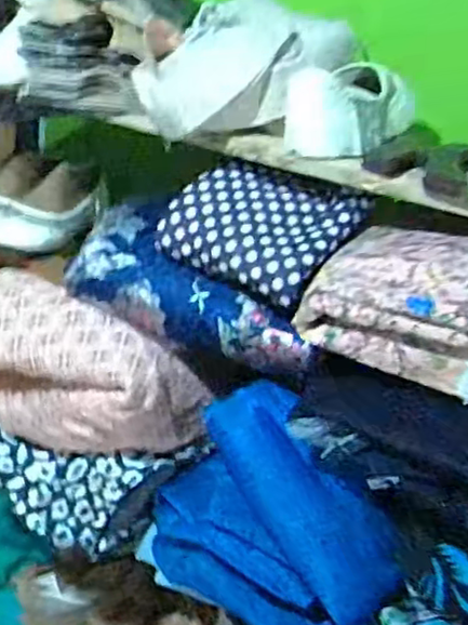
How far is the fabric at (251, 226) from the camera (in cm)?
75.6
